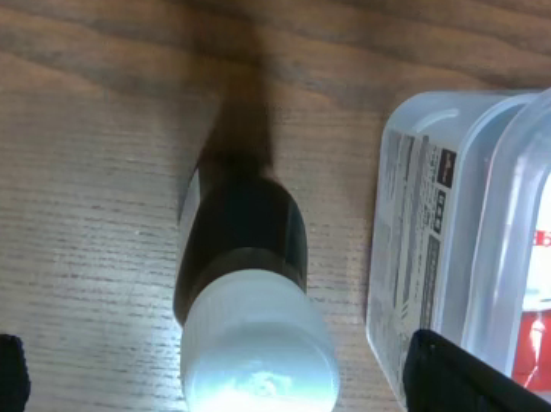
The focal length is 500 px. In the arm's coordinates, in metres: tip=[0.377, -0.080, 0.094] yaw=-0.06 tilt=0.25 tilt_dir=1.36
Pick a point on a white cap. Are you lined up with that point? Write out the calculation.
White cap: pixel (258, 370)
Where the gripper would land: (199, 357)
Error right in the image: about 0.011 m
Error up in the image: about 0.002 m
Image right, in the arm's axes = (cos(yaw), sin(yaw)) = (cos(-0.06), sin(-0.06)) = (0.998, -0.060)
Image up, in the arm's axes = (-sin(yaw), cos(yaw)) = (0.060, 0.998)
Move = error right * image right + error up * image up = 0.011 * (0.998, -0.060) + 0.002 * (0.060, 0.998) = (0.011, 0.001) m
Goal = tip + move = (0.377, -0.080) + (0.011, 0.001) = (0.388, -0.079) m
Length of the move = sqrt(0.011^2 + 0.001^2) = 0.011 m
Lined up (within 0.02 m)? 0.011 < 0.02, so yes
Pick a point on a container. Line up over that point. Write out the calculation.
Container: pixel (472, 150)
Where the gripper would land: (199, 357)
Error right in the image: about 0.069 m
Error up in the image: about 0.035 m
Image right, in the arm's axes = (cos(yaw), sin(yaw)) = (cos(-0.06), sin(-0.06)) = (0.998, -0.060)
Image up, in the arm's axes = (-sin(yaw), cos(yaw)) = (0.060, 0.998)
Move = error right * image right + error up * image up = 0.069 * (0.998, -0.060) + 0.035 * (0.060, 0.998) = (0.071, 0.031) m
Goal = tip + move = (0.377, -0.080) + (0.071, 0.031) = (0.448, -0.049) m
Length of the move = sqrt(0.071^2 + 0.031^2) = 0.077 m
Lined up already (within 0.02 m)? 0.077 >= 0.02, so no
